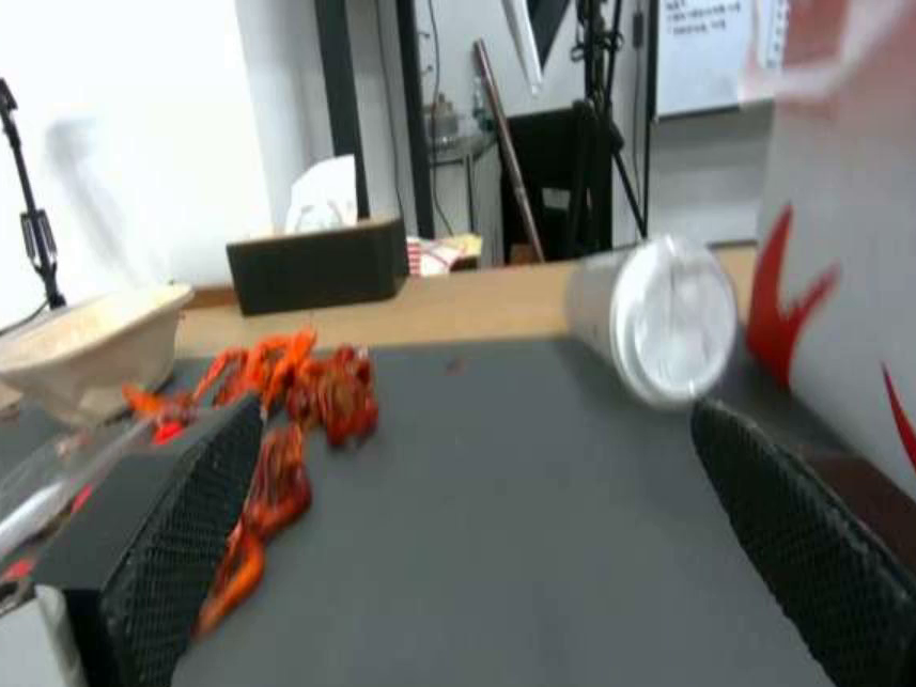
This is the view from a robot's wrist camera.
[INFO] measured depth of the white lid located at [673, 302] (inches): 14
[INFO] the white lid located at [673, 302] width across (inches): 3
